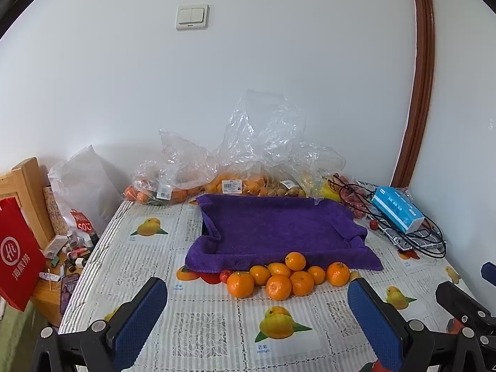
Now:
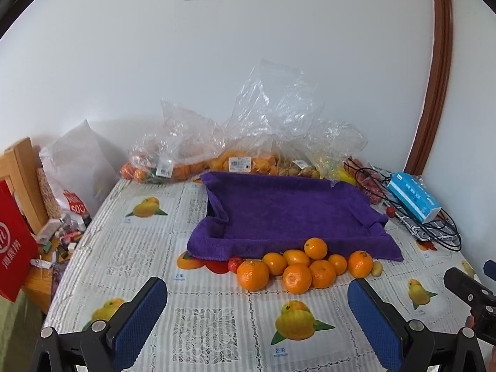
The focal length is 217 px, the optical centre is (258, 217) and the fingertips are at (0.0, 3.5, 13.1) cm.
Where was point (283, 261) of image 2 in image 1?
[267, 272]
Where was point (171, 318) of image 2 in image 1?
[172, 321]
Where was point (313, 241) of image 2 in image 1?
[293, 255]
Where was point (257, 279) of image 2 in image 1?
[243, 288]
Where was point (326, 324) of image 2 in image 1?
[304, 326]
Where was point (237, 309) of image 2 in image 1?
[227, 313]
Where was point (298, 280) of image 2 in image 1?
[278, 289]
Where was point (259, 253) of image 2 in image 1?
[247, 266]
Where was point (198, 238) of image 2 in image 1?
[194, 254]
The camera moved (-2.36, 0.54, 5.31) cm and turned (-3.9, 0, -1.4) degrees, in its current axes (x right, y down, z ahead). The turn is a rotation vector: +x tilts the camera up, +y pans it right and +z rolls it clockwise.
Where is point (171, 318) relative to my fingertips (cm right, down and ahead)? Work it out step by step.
In image 1: (172, 321)
Lens distortion: too large to triangulate
Depth ≈ 23.4 cm
Right of the camera ≈ -10.8 cm
Down from the camera ≈ 12.7 cm
From the fingertips = (right, down, depth) − fingertips = (-10.8, 12.7, 23.4) − (0.0, 3.5, 13.1) = (-10.8, 9.2, 10.3) cm
Would the fingertips close on that exact spot? no
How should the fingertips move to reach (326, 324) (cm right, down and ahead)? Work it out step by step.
In image 1: (304, 326)
Lens distortion: too large to triangulate
Depth ≈ 25.1 cm
Right of the camera ≈ 9.0 cm
Down from the camera ≈ 14.2 cm
From the fingertips = (right, down, depth) − fingertips = (9.0, 14.2, 25.1) − (0.0, 3.5, 13.1) = (9.0, 10.7, 12.0) cm
Would the fingertips close on that exact spot? no
